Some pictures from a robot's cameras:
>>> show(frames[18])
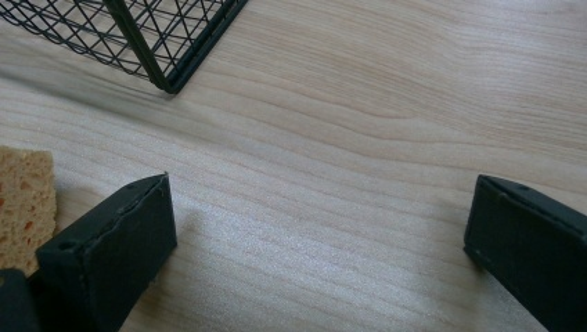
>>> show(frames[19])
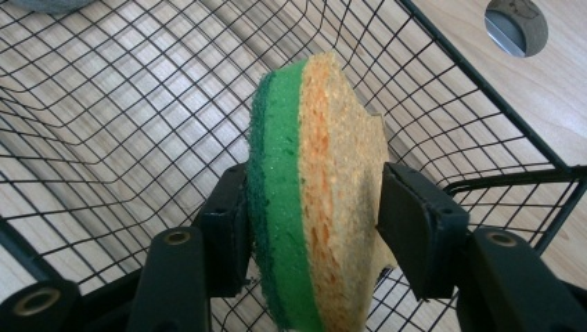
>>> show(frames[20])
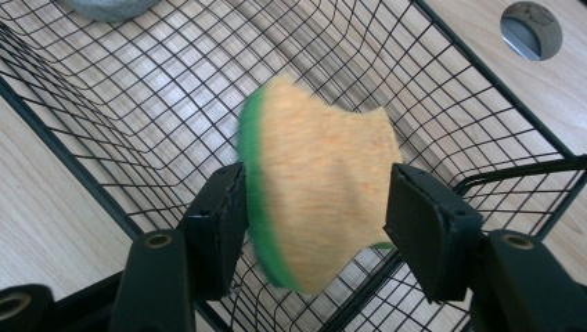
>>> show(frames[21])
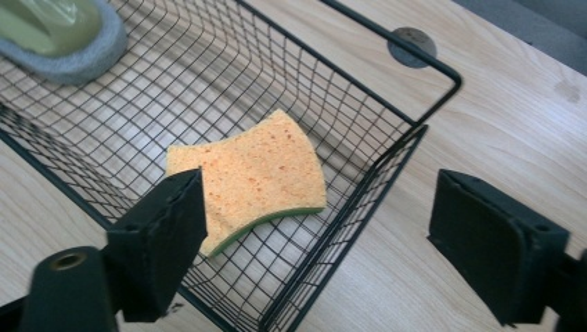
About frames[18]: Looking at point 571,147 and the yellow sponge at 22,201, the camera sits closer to the yellow sponge at 22,201.
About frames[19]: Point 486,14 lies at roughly 224 millimeters from the camera.
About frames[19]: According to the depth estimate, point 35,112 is 156 millimeters from the camera.
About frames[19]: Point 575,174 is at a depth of 107 millimeters.
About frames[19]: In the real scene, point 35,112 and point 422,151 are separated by 217 millimeters, point to point.
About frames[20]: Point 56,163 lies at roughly 173 millimeters from the camera.
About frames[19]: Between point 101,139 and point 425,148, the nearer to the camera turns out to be point 101,139.
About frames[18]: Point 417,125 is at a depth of 115 millimeters.
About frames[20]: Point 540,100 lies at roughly 212 millimeters from the camera.
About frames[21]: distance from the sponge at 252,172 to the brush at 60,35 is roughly 175 millimeters
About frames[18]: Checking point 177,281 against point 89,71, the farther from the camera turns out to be point 89,71.
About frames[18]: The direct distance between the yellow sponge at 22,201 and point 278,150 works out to 78 millimeters.
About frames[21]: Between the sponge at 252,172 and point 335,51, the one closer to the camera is the sponge at 252,172.
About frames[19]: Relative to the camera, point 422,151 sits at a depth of 184 millimeters.
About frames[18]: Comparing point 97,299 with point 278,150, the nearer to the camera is point 97,299.
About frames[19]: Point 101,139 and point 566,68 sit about 303 millimeters from each other.
